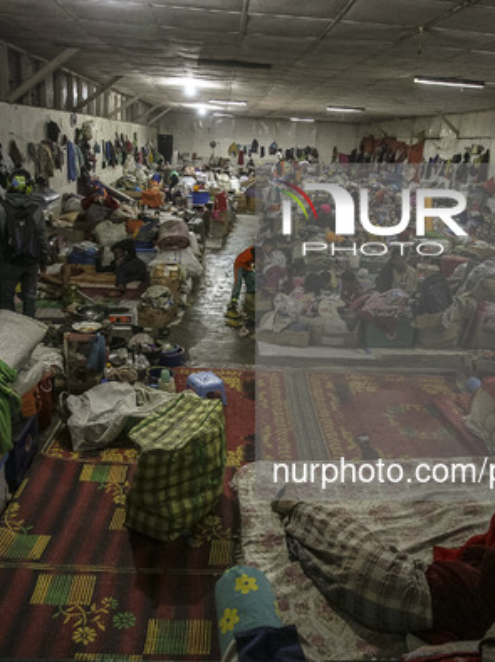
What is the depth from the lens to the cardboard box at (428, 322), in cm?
640.2
